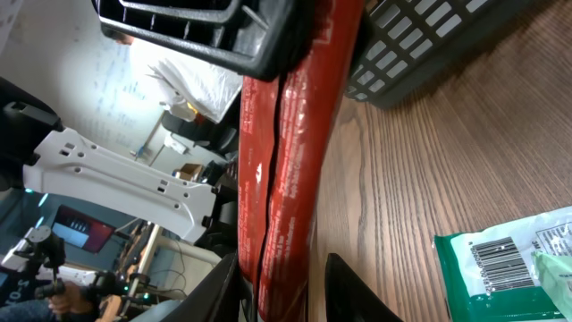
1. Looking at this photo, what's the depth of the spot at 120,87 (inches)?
114.9
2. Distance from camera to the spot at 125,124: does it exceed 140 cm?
Yes.
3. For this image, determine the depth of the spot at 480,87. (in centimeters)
32.6
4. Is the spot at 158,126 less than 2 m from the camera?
No.
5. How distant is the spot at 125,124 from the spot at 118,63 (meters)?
0.742
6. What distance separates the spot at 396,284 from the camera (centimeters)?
30.3
